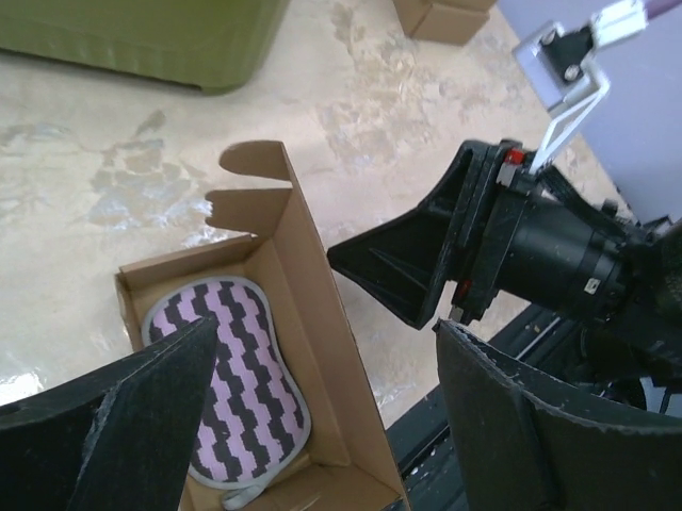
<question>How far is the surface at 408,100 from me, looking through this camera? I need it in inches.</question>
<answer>About 19.0 inches</answer>
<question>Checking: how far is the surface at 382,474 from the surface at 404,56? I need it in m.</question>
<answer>About 0.456 metres</answer>
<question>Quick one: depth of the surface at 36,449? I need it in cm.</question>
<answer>About 6.1 centimetres</answer>
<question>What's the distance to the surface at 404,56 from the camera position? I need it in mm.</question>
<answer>About 502 millimetres</answer>
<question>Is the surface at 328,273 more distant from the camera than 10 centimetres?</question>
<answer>Yes</answer>
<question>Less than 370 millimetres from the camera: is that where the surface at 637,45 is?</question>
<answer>No</answer>
